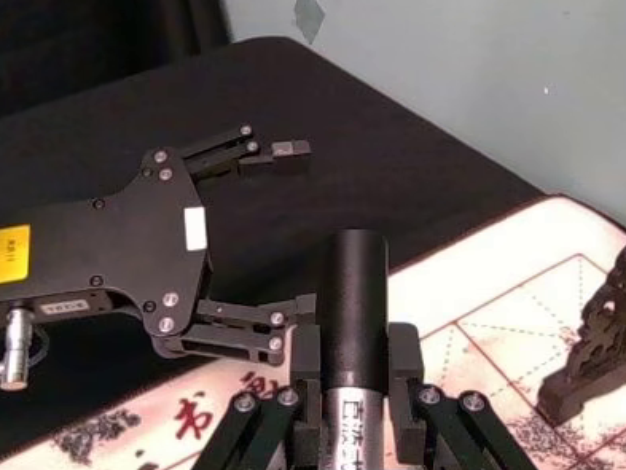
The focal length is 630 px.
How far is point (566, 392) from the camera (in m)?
0.299
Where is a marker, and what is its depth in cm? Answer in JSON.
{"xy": [359, 292], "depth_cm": 16.3}
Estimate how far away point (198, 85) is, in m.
0.663
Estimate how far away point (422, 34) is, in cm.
53.2
